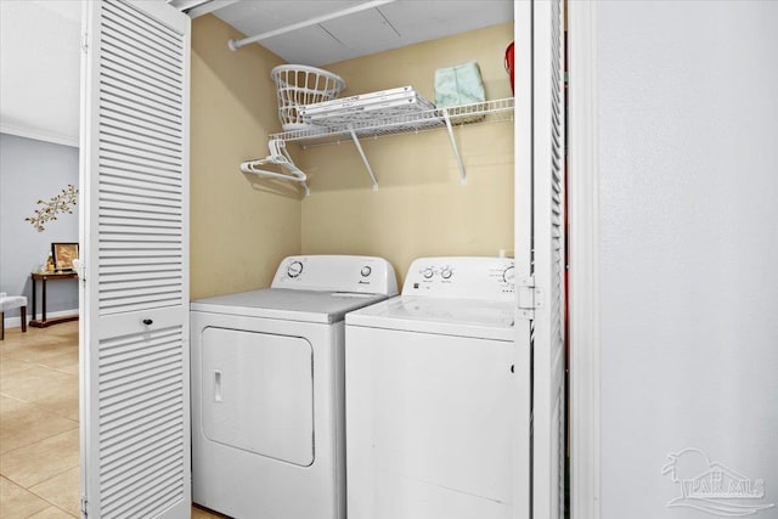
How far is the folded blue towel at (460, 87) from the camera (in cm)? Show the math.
Opposite edges: (434, 93), (483, 83)
Real size ≈ 23.8 cm
Size in pixels = √((483 − 434)² + (93 − 83)²) = 50 px
Focal length ≈ 420 px
Depth = focal length × real size ÷ size in pixels = 420 × 23.8 ÷ 50 = 199.9 cm
